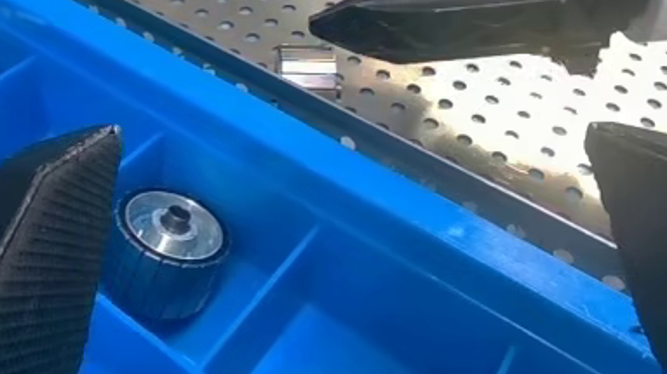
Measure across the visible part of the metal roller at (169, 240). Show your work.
Physical span: about 3.7 cm
Edge pixels: (158, 320), (177, 193)
Apparent span = sqrt((177 - 158)^2 + (320 - 193)^2) = 128 px
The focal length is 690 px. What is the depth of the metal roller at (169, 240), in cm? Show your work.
Distance = focal length * physical span / apparent span = 690 * 3.7 / 128 = 19.9 cm
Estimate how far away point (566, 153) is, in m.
0.271
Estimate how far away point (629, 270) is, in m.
0.091
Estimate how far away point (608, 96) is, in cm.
30.2
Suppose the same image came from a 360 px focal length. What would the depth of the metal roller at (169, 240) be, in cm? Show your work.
Distance = focal length * physical span / apparent span = 360 * 3.7 / 128 = 10.4 cm
